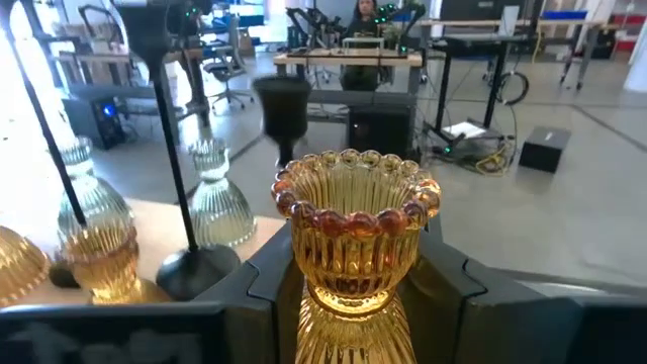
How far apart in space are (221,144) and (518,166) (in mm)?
2923

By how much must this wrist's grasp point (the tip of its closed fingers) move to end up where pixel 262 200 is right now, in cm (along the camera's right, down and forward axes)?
(-42.3, 13.4, 217.9)

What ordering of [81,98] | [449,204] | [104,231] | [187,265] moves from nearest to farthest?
[104,231]
[187,265]
[449,204]
[81,98]

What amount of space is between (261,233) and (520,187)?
2544 millimetres

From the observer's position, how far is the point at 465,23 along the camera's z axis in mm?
2618

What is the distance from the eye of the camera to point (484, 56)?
2728 millimetres

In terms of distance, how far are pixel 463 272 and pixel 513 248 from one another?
2.03 m

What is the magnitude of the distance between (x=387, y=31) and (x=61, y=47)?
11.024 feet

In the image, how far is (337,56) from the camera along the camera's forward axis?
2.62 meters

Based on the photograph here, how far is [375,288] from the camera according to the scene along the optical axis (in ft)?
0.25

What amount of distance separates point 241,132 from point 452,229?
2.39m

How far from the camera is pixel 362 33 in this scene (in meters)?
2.72

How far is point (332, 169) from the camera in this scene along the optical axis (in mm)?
96

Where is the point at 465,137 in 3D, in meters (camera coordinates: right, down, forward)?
(1.279, -0.371, 2.896)

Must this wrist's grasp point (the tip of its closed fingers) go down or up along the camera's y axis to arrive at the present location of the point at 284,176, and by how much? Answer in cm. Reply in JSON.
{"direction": "up", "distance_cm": 1.9}

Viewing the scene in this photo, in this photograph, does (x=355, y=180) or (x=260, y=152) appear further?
(x=260, y=152)

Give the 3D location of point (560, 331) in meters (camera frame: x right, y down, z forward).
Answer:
(0.031, 0.020, 0.041)

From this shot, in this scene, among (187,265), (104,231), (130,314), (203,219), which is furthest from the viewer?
(203,219)

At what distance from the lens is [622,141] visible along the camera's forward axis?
3.04m

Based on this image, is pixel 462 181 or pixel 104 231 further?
pixel 462 181

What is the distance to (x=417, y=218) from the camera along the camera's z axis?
0.229ft

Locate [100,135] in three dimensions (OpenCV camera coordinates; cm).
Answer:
(-209.0, -40.4, 307.0)

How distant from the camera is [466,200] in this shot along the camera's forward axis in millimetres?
2242

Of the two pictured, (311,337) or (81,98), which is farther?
(81,98)

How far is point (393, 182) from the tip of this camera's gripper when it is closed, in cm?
2.7

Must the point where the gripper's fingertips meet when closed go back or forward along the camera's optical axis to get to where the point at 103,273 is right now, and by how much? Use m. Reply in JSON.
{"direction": "forward", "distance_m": 0.066}

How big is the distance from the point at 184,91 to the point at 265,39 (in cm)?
235.8
